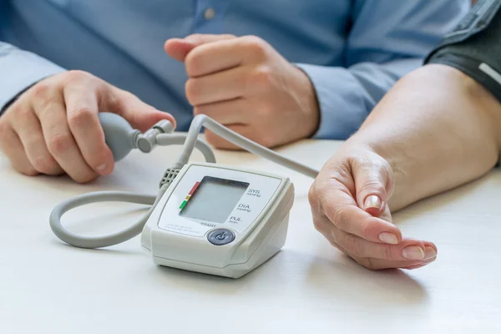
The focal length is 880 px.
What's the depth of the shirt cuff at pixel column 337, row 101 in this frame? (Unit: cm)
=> 89.1 centimetres
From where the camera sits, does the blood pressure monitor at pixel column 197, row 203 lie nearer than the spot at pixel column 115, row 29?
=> yes
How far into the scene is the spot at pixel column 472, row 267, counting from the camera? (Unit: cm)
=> 57.9 centimetres
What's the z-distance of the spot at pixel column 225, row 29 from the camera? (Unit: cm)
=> 95.6 centimetres
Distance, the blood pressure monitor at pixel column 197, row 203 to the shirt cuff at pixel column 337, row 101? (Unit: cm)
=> 34.7 centimetres
